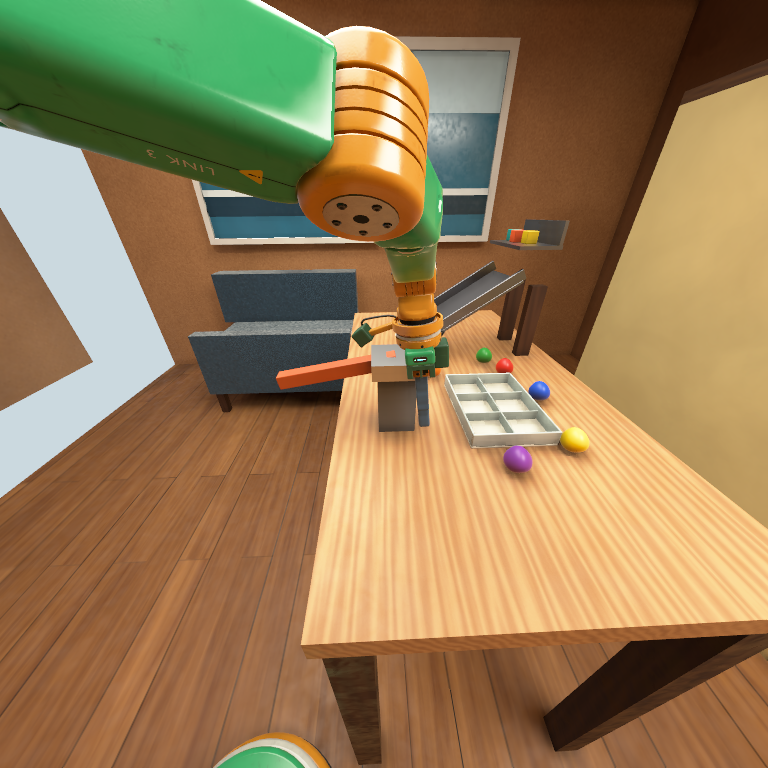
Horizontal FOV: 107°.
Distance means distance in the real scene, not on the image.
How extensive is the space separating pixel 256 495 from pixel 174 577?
41.8 centimetres

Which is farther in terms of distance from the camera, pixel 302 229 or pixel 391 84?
pixel 302 229

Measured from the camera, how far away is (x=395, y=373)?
1.554 ft

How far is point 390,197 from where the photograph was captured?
14.3 cm

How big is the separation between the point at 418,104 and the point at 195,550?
5.224 feet

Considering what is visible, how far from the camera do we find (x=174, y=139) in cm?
11.9

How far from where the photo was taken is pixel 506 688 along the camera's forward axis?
847mm

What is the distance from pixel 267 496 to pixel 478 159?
98.70 inches

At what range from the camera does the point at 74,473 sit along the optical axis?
5.156ft

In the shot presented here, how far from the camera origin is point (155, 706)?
82.2cm

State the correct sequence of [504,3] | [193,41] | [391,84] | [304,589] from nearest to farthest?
1. [193,41]
2. [391,84]
3. [304,589]
4. [504,3]

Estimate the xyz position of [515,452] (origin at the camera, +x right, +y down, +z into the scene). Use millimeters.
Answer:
(208, 108, 445)

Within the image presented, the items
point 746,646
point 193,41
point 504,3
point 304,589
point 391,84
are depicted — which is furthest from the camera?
point 504,3

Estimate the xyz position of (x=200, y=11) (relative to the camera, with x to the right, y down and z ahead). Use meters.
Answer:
(-0.067, -0.137, 0.103)

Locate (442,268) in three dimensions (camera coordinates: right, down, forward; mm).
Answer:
(492, -972, 2368)

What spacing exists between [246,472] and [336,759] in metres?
1.158

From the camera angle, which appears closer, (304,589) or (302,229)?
(304,589)

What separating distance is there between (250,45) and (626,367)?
175.8cm

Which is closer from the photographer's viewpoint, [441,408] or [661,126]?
[441,408]

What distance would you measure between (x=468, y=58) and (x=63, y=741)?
132.30 inches

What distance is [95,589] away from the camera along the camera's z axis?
108.1 centimetres

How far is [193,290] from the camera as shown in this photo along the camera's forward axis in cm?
238.0

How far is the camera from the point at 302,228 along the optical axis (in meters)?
2.108
